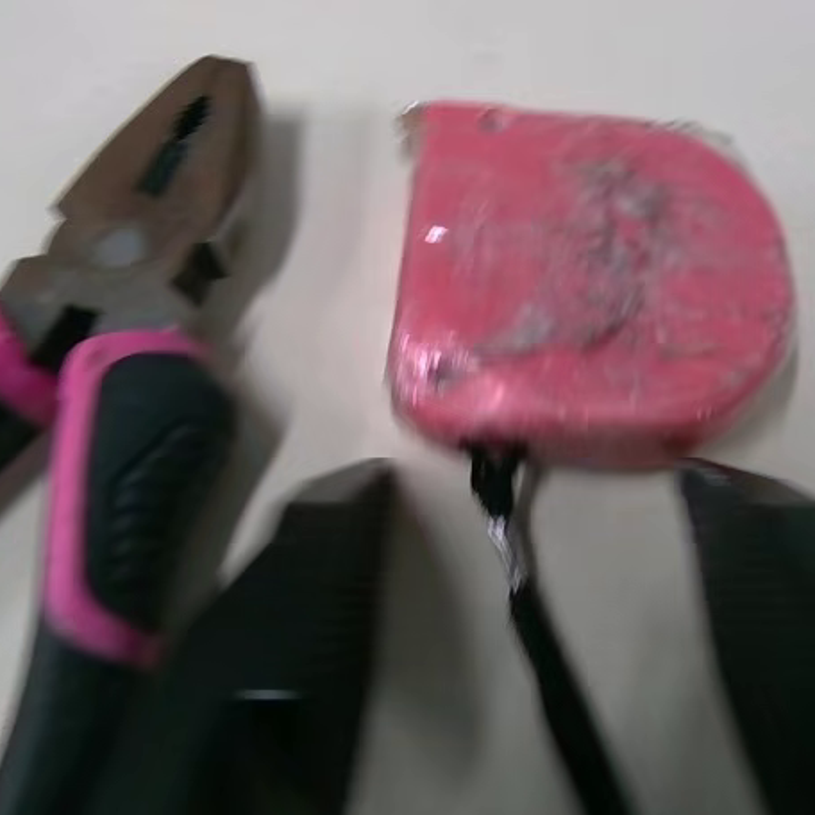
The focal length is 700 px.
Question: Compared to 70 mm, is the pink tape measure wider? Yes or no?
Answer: No

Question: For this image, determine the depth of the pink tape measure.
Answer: About 104 mm

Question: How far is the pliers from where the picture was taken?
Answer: About 91 mm

